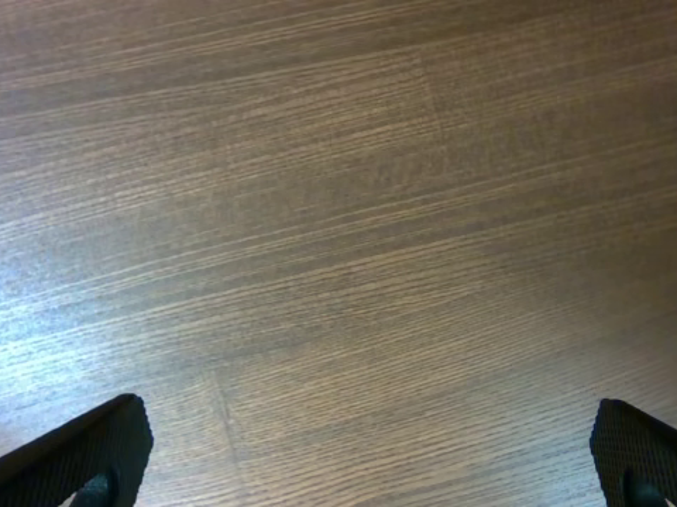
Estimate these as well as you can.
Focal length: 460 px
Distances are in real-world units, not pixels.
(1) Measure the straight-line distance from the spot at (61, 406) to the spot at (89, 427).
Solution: About 23.3 centimeters
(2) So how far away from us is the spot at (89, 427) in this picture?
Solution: About 7.9 centimeters
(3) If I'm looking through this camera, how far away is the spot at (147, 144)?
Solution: About 27.4 centimeters
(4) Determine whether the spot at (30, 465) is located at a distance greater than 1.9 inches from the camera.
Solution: Yep
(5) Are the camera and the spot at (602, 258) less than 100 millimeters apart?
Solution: Nope
